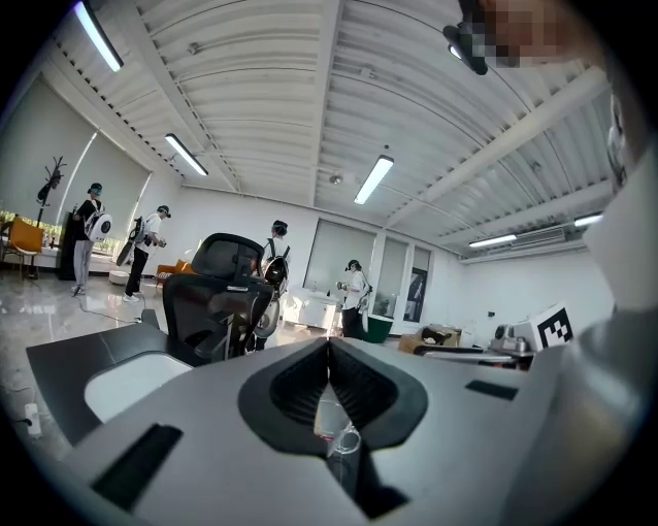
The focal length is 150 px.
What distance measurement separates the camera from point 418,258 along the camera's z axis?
163.95 inches

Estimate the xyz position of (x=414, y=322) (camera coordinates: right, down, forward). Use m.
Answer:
(2.444, 1.711, 3.996)

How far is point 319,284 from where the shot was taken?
378.3 cm

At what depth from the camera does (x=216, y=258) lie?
53.8 cm

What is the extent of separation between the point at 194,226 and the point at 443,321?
7504mm

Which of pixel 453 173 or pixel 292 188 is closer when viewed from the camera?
pixel 453 173

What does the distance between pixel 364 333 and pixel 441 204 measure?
117.05 inches

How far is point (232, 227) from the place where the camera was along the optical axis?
3390 mm

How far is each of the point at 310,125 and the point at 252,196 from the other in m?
2.60

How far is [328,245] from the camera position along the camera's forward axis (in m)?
3.90

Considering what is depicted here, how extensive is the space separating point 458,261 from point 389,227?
2833 millimetres

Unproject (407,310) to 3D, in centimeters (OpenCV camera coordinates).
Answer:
(224.4, 137.0, 405.4)

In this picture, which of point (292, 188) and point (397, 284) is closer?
point (292, 188)

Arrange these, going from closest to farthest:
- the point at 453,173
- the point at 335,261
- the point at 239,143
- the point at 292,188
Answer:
the point at 453,173, the point at 239,143, the point at 292,188, the point at 335,261

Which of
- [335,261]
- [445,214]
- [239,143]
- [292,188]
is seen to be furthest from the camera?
[335,261]

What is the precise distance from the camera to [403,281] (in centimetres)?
406.2

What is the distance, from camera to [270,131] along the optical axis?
173.4cm

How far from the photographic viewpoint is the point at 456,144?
1269 mm

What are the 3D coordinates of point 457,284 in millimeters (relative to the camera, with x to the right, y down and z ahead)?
(4079, 676, 4107)

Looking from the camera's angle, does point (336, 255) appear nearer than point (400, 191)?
No

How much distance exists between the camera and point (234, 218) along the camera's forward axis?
134.35 inches

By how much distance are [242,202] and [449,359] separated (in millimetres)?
4373

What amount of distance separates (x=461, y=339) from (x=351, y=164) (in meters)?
5.02
